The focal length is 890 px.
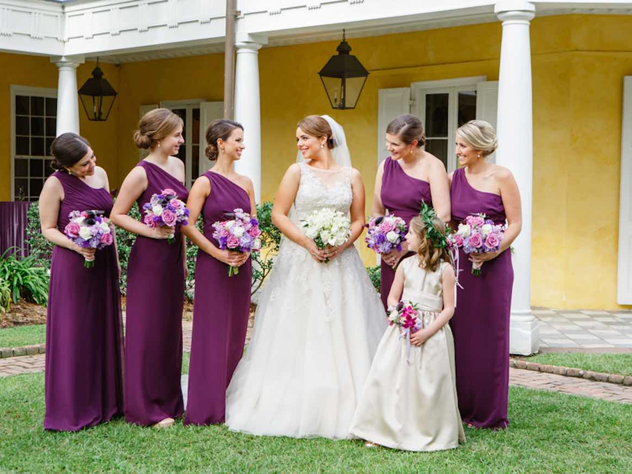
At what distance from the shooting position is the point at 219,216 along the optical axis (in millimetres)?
5801

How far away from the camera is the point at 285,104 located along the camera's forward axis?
1412cm

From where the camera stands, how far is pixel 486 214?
5789 millimetres

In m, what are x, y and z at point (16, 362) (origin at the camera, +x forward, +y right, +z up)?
(8.36, -2.84, -1.19)

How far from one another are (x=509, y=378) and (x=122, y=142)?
1105cm

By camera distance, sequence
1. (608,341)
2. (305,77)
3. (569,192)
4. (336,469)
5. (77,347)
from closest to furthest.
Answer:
(336,469) < (77,347) < (608,341) < (569,192) < (305,77)

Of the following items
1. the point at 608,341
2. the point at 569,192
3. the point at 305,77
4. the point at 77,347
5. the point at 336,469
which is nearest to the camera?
the point at 336,469

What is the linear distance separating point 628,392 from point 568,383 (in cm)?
50

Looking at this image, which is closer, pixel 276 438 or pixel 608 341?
pixel 276 438

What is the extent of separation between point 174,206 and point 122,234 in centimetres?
674

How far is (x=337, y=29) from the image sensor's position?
10924 mm

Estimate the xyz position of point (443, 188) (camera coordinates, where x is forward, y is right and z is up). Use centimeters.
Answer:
(586, 84, 32)

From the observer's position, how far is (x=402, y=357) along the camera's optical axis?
5.35 metres

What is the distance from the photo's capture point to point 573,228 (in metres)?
11.3

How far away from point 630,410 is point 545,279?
5.04 meters

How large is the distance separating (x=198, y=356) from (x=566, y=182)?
22.5ft

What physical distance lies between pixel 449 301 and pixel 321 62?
878 cm

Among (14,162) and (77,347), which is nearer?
(77,347)

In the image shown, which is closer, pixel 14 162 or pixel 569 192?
pixel 569 192

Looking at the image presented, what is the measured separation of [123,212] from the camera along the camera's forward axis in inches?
226

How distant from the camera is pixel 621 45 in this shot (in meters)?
11.1

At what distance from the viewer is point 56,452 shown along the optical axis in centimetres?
522

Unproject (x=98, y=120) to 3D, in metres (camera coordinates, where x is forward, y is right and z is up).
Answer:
(15.08, -3.72, 1.99)
